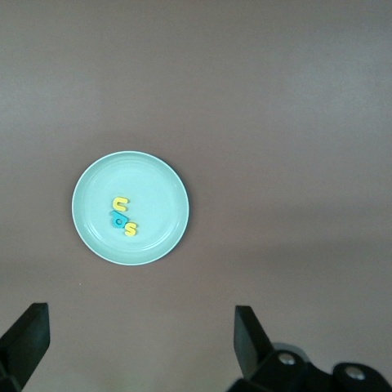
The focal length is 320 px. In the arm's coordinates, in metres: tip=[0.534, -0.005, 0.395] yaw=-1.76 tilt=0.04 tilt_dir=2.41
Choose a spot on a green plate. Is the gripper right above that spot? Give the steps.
Green plate: at (154, 187)
Where the gripper would land: (161, 198)
Offset right in the picture ≈ -0.012 m
Offset up in the picture ≈ 0.019 m
Picture right, in the arm's axes = (cos(yaw), sin(yaw)) = (cos(-1.76), sin(-1.76)) = (-0.188, -0.982)
Picture up, in the arm's axes = (-sin(yaw), cos(yaw)) = (0.982, -0.188)
Move = offset right × picture right + offset up × picture up = -0.012 × (-0.188, -0.982) + 0.019 × (0.982, -0.188) = (0.021, 0.008) m
New position = tip + move = (0.534, -0.005) + (0.021, 0.008) = (0.555, 0.003) m
Distance to move = √(0.021² + 0.008²) = 0.022 m
Lined up (within 0.02 m)? 0.022 ≥ 0.02, so no
